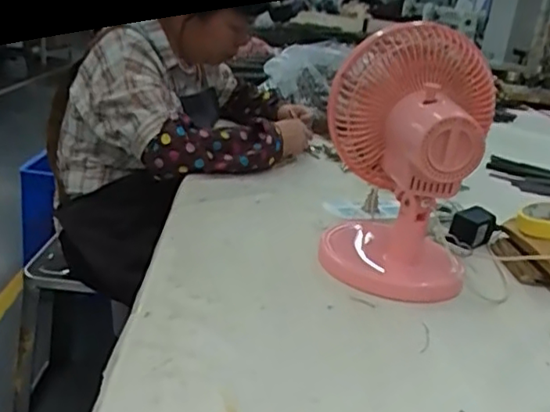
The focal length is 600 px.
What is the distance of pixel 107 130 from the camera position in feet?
3.93

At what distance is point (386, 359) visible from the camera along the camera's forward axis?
1.963ft

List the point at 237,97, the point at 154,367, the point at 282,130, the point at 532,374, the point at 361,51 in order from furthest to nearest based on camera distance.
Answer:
the point at 237,97, the point at 282,130, the point at 361,51, the point at 532,374, the point at 154,367

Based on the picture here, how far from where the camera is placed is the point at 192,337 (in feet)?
1.91

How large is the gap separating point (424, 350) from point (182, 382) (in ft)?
0.85

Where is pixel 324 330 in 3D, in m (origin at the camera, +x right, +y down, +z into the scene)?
(0.053, 0.133, 0.644)

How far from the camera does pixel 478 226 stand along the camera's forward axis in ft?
3.09

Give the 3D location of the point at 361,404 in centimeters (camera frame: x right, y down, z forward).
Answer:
(7.5, 17.3, 52.6)

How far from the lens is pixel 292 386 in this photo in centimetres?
54.0

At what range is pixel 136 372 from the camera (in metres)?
0.53

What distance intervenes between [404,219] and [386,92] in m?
0.17

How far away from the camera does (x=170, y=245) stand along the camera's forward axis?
0.78 metres

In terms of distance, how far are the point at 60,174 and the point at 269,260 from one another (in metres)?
0.69

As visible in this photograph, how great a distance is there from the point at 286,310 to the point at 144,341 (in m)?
0.17

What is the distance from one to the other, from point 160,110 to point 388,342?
0.66m

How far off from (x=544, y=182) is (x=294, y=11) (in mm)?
725

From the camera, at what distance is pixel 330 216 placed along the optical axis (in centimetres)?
94.9

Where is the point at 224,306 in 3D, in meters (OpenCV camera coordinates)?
(-0.055, 0.110, 0.660)

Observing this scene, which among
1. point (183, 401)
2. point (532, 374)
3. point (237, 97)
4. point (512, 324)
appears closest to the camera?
point (183, 401)

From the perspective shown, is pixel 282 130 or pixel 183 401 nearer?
pixel 183 401

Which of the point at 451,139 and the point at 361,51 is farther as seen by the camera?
the point at 361,51

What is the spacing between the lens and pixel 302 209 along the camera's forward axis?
3.335 ft

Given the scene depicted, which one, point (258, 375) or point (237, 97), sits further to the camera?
point (237, 97)
